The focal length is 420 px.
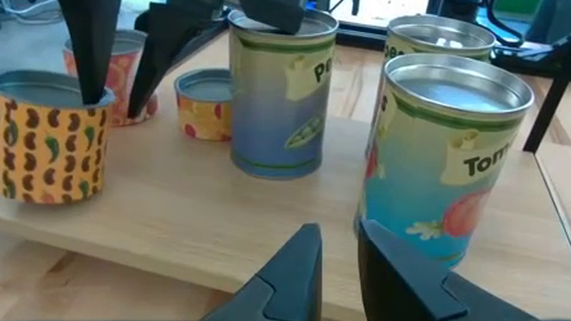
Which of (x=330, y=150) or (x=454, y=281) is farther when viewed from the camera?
(x=330, y=150)

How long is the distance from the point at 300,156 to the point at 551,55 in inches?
20.35

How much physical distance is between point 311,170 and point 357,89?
265 mm

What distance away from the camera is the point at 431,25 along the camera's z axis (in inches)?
10.52

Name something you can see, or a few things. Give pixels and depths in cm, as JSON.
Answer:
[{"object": "green-label can", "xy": [277, 94], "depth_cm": 25.4}]

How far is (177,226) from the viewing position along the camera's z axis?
0.784ft

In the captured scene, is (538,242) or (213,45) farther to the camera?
(213,45)

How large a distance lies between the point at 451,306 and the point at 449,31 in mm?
238

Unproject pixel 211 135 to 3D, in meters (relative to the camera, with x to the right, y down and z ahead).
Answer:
(-0.056, -0.019, 0.318)

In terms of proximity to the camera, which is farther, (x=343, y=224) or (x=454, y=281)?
(x=343, y=224)

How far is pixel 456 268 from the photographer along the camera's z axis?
0.726ft

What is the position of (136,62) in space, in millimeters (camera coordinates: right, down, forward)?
(-110, -72, 312)

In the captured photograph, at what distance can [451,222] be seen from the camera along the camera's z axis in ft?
0.64

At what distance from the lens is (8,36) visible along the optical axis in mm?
2894

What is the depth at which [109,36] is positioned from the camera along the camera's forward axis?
24.2 cm

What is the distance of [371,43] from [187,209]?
0.50 m

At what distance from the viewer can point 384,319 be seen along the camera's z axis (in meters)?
0.08

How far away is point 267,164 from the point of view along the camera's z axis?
0.912 ft
